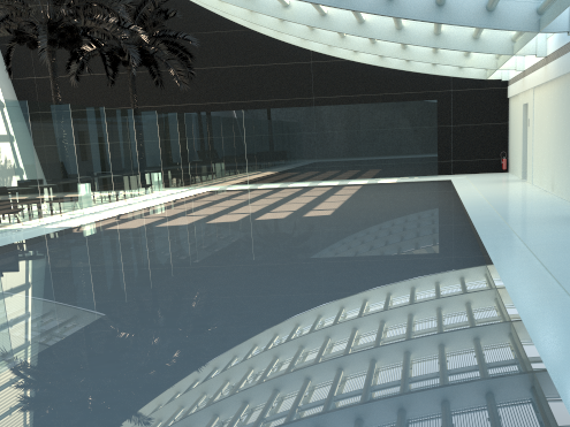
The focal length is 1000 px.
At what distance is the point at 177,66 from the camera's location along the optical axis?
4059cm

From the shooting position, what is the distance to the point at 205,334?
907 centimetres

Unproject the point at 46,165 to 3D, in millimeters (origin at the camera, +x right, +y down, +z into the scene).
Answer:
(-5545, -1035, 24885)

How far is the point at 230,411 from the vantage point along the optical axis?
6.30 metres

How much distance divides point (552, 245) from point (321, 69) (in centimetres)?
2639

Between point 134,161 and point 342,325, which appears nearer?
point 342,325

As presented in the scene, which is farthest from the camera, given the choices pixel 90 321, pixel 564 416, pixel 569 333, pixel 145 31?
pixel 145 31

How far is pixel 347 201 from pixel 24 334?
59.0 feet

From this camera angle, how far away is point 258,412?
20.4 ft

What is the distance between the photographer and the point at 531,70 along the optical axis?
100ft

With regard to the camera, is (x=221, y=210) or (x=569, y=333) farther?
(x=221, y=210)

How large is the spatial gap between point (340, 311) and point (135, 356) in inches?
95.6

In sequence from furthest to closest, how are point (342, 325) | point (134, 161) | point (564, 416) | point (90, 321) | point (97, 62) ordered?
point (97, 62) > point (134, 161) > point (90, 321) > point (342, 325) > point (564, 416)

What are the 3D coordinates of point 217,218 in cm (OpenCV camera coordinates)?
(-154, 13, 2365)

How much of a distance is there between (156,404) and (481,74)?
33523 mm

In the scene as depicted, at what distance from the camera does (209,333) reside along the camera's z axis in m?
9.12

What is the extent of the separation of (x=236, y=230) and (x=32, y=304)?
8651mm

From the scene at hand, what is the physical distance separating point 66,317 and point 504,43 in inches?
730

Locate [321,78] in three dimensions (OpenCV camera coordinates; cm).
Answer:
(140, -481, 3991)

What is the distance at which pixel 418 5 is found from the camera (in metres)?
20.8

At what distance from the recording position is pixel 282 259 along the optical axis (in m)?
14.7

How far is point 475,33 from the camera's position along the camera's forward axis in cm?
2568

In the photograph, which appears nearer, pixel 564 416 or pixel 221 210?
pixel 564 416
